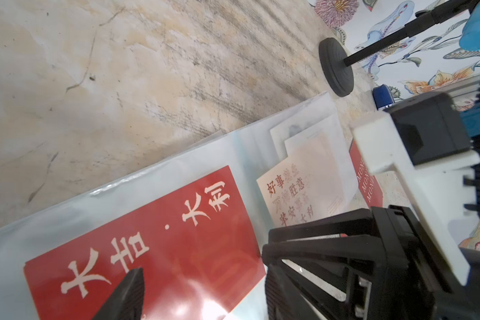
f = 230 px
If this photo were flipped top-to-bottom, would the blue cylinder seen at (475, 31) be to the right or left of the red-and-white card seen at (186, 237)?
[A] right [B] left
A
To get the blue cylinder seen at (475, 31) sharp after focusing on the red-and-white card seen at (186, 237), would the focus have to move farther out?
[A] no [B] yes
B
From the camera's angle, does the red-and-white card seen at (186, 237) head right if it's pushed away from the blue cylinder seen at (475, 31)?
[A] no [B] yes
A
If a sensor reports each object's distance from the lens in meters, which reading would be lower, the blue cylinder seen at (475, 31) or the red-and-white card seen at (186, 237)?
[A] the blue cylinder [B] the red-and-white card
B
